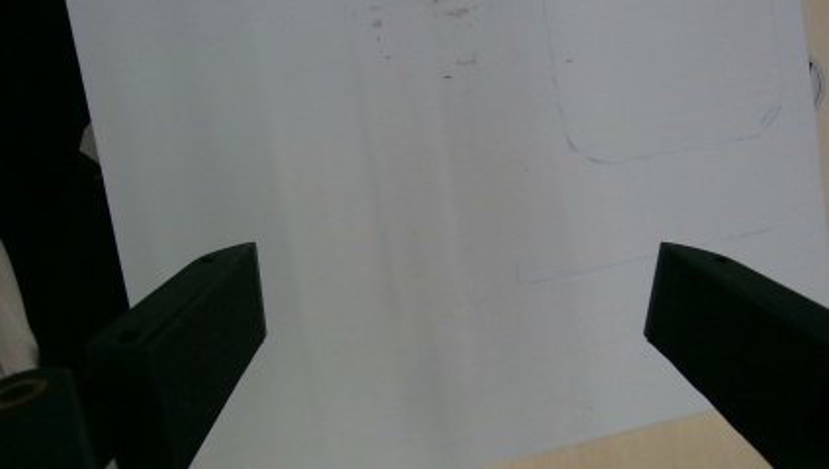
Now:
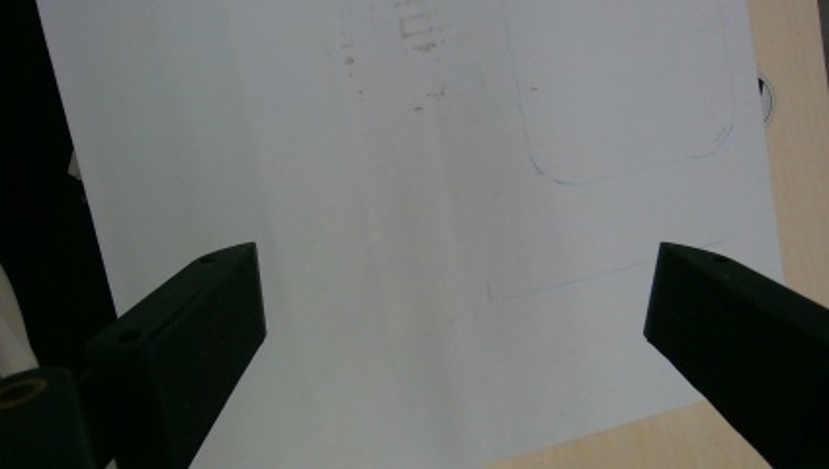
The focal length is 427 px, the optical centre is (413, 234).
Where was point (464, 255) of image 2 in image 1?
[490, 233]
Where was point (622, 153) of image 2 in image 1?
[660, 132]
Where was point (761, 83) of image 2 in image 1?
[811, 65]
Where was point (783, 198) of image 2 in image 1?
out of view
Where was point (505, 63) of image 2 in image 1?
[539, 33]
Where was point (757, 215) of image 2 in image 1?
[803, 205]
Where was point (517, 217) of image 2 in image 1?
[547, 196]
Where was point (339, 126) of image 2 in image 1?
[363, 91]
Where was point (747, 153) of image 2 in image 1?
[794, 137]
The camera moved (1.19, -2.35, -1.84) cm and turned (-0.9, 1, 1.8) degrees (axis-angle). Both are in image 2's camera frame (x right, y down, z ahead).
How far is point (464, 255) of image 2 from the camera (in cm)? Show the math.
Match in image 1: (490, 233)
Lens distortion: small
With the camera's turn undone = (490, 233) rotated by (0.9, -1, -1.8) degrees = (482, 224)
Parallax in y = 224 - 255 = -31 px
Pixels from centre = 224 - 234 = -10 px
Depth = (focal length * move down - pixels from centre * move ahead) / parallax = (427 * (-2.35) - (-10) * (-1.84)) / (-31) = (-1003.45 - 18.4) / (-31) = -1021.85 / (-31) = 33.0 cm
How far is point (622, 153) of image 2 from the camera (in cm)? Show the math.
Match in image 1: (660, 132)
Lens distortion: small
With the camera's turn undone = (660, 132) rotated by (0.9, -1, -1.8) degrees = (648, 118)
Parallax in y = 118 - 153 = -35 px
Pixels from centre = 118 - 234 = -116 px
Depth = (focal length * move down - pixels from centre * move ahead) / parallax = (427 * (-2.35) - (-116) * (-1.84)) / (-35) = (-1003.45 - 213.44) / (-35) = -1216.89 / (-35) = 34.8 cm
